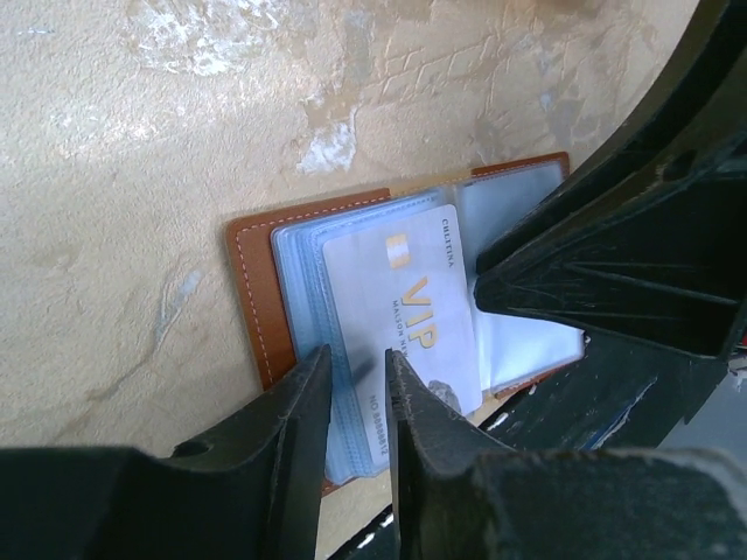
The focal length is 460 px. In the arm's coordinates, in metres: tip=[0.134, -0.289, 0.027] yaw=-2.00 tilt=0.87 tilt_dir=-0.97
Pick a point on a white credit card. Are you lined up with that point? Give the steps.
White credit card: at (398, 280)
Spot straight below the gripper: (349, 355)
Gap right in the image ≈ 0.020 m
Gap up in the image ≈ 0.024 m
Image right, in the arm's axes = (cos(yaw), sin(yaw)) = (cos(-2.00), sin(-2.00)) = (-0.416, -0.909)
Image up, in the arm's axes = (-sin(yaw), cos(yaw)) = (0.909, -0.416)
Move = gap right × image right + gap up × image up = 0.020 × (-0.416, -0.909) + 0.024 × (0.909, -0.416) = (0.013, -0.028) m
Goal = tip + move = (0.134, -0.289) + (0.013, -0.028) = (0.147, -0.317) m
Distance to move = √(0.013² + (-0.028)²) = 0.031 m
Lined up (within 0.02 m)? 0.031 ≥ 0.02, so no
